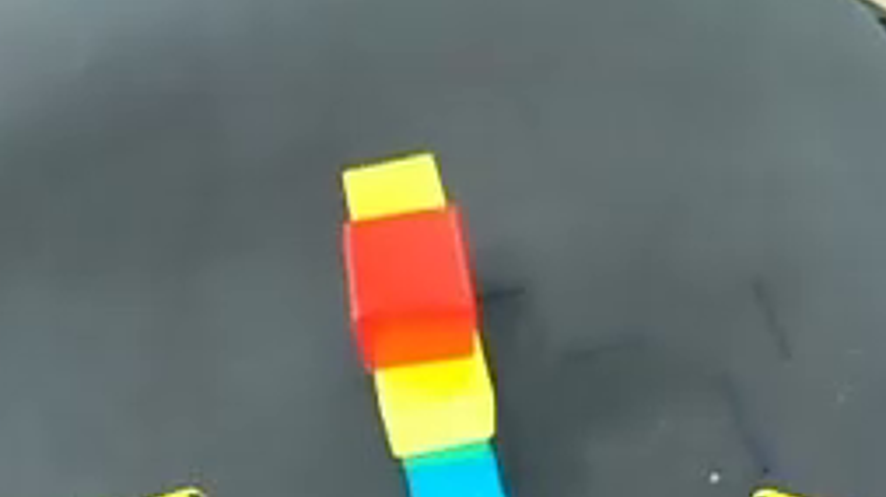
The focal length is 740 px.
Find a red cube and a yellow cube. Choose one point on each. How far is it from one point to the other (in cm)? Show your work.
Red cube: at (407, 278), depth ≈ 18.0 cm
Yellow cube: at (439, 407), depth ≈ 19.8 cm
Gap across the image ≈ 3.7 cm
Depth gap = 19.8 − 18.0 = 1.8 cm
Distance = √(gap across the image² + depth gap²) = √(3.7² + 1.8²) = 4.1 cm
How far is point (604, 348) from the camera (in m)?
0.302
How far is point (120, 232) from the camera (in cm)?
33.5
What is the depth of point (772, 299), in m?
0.317
